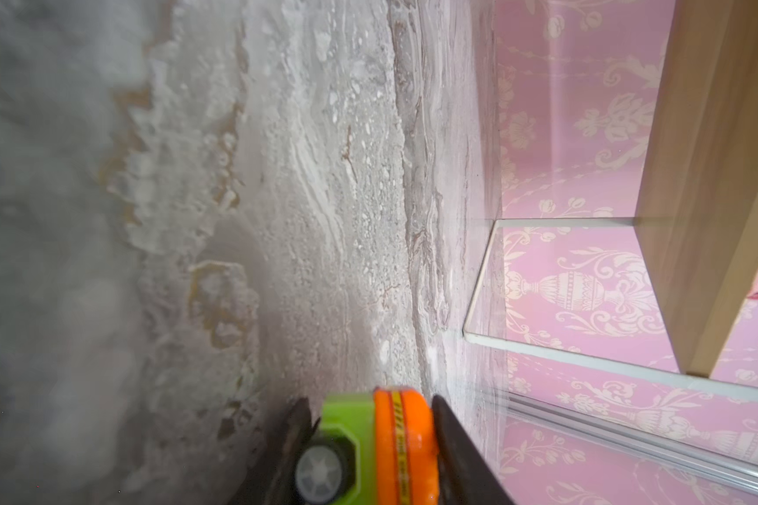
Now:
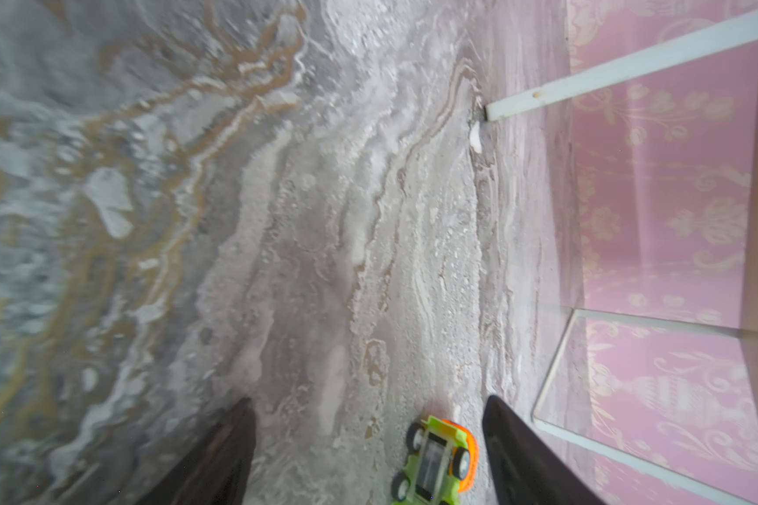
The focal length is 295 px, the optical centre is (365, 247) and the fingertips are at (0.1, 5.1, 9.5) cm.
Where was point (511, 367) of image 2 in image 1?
[443, 283]
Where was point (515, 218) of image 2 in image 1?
[442, 102]
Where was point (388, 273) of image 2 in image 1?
[229, 130]
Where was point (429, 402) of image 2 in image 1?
[343, 348]
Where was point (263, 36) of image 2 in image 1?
out of view
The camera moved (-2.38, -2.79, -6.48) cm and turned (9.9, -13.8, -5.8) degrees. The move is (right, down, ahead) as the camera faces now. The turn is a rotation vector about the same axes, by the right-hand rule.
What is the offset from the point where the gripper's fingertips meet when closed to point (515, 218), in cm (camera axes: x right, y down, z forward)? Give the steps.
Same point in image 1: (442, 102)
Lens distortion: small, but non-square pixels can throw off triangulation
Depth by eye ≈ 26.6 cm
Right of the camera ≈ 13.6 cm
Down from the camera ≈ -2.4 cm
From the fingertips = (right, down, depth) - fingertips = (13.6, -2.4, 26.6) - (0.1, 5.1, 9.5) = (13.5, -7.5, 17.1) cm
Would closing now pinch that exact spot? no
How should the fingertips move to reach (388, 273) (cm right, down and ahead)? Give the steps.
Same point in image 1: (229, 130)
Lens distortion: small
Corrected for the turn = (229, 130) rotated by (-9.9, 13.8, 5.8) degrees = (321, 184)
Shift in y = 184 - 273 = -89 px
Pixels from centre = 184 - 247 = -63 px
Depth = (focal length * move down - pixels from centre * move ahead) / shift = (295 * (-2.79) - (-63) * (-6.48)) / (-89) = (-823.05 - 408.24) / (-89) = -1231.29 / (-89) = 13.8 cm
Right of the camera = (x - centre x) * depth / focal length = (388 - 365) * 13.8 / 295 = 1.1 cm
Down from the camera = (y - centre y) * depth / focal length = (273 - 247) * 13.8 / 295 = 1.2 cm
From the fingertips = (right, down, depth) - fingertips = (1.1, 1.2, 13.8) - (0.1, 5.1, 9.5) = (1.0, -3.9, 4.3) cm
Would closing now pinch that exact spot? no
